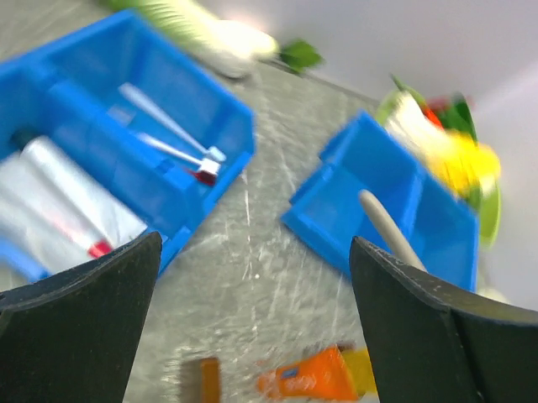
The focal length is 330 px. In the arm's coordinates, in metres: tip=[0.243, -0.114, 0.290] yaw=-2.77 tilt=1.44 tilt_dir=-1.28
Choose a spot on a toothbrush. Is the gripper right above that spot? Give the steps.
Toothbrush: at (129, 91)
Going straight down, the gripper lands at: (136, 331)
Error right in the image ~ -0.081 m
Error up in the image ~ 0.319 m
Image right, in the arm's axes = (cos(yaw), sin(yaw)) = (cos(-2.77), sin(-2.77)) = (-0.932, -0.363)
Image up, in the arm's axes = (-sin(yaw), cos(yaw)) = (0.363, -0.932)
Move = error right * image right + error up * image up = -0.081 * (-0.932, -0.363) + 0.319 * (0.363, -0.932) = (0.191, -0.268) m
Target = tip + move = (0.243, -0.114) + (0.191, -0.268) = (0.434, -0.382) m
Distance to move = sqrt(0.191**2 + (-0.268)**2) = 0.329 m
Lined up (within 0.02 m)? 0.329 >= 0.02, so no
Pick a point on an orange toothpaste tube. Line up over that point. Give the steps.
Orange toothpaste tube: at (320, 377)
Going straight down, the gripper lands at: (136, 331)
Error right in the image ~ 0.141 m
Error up in the image ~ -0.045 m
Image right, in the arm's axes = (cos(yaw), sin(yaw)) = (cos(-2.77), sin(-2.77)) = (-0.932, -0.363)
Image up, in the arm's axes = (-sin(yaw), cos(yaw)) = (0.363, -0.932)
Move = error right * image right + error up * image up = 0.141 * (-0.932, -0.363) + (-0.045) * (0.363, -0.932) = (-0.148, -0.009) m
Target = tip + move = (0.243, -0.114) + (-0.148, -0.009) = (0.095, -0.123) m
Distance to move = sqrt((-0.148)**2 + (-0.009)**2) = 0.148 m
Lined up to begin with (within 0.02 m)? 0.148 >= 0.02, so no
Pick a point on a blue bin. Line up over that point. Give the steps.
Blue bin: at (59, 88)
Going straight down, the gripper lands at: (136, 331)
Error right in the image ~ -0.136 m
Error up in the image ~ 0.196 m
Image right, in the arm's axes = (cos(yaw), sin(yaw)) = (cos(-2.77), sin(-2.77)) = (-0.932, -0.363)
Image up, in the arm's axes = (-sin(yaw), cos(yaw)) = (0.363, -0.932)
Move = error right * image right + error up * image up = -0.136 * (-0.932, -0.363) + 0.196 * (0.363, -0.932) = (0.198, -0.133) m
Target = tip + move = (0.243, -0.114) + (0.198, -0.133) = (0.441, -0.247) m
Distance to move = sqrt(0.198**2 + (-0.133)**2) = 0.239 m
Lined up to begin with (within 0.02 m)? 0.239 >= 0.02, so no
